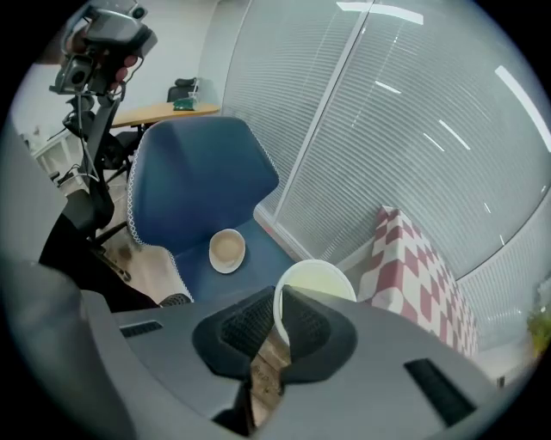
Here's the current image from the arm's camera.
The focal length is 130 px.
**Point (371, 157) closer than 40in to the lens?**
Yes.

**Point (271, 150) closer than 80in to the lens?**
Yes.

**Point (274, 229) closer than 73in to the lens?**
Yes.

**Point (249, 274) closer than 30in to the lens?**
Yes.

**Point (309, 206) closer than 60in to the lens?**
Yes.

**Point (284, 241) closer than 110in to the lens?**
Yes.

